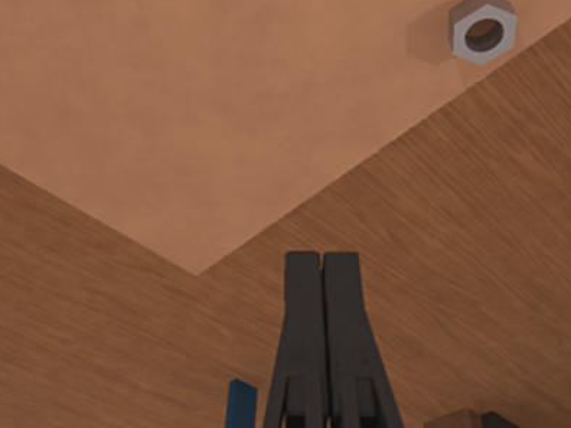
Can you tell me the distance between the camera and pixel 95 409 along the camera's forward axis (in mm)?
2575

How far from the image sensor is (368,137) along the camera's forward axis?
47.4cm

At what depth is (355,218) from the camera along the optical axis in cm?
164.0

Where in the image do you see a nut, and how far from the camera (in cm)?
(488, 41), 39.9 cm

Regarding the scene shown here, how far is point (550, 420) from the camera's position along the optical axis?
247.8cm

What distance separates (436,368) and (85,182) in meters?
1.939

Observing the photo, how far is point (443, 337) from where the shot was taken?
206.1 centimetres

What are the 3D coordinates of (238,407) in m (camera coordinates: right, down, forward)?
(-0.179, 0.737, 2.251)

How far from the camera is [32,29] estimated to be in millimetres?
412

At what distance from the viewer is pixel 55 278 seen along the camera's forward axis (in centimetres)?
188.9

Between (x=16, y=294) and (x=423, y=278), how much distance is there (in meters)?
1.340

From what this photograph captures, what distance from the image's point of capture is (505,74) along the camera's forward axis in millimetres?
1295

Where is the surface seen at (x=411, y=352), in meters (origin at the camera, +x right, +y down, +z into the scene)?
(0.452, 0.497, 2.136)
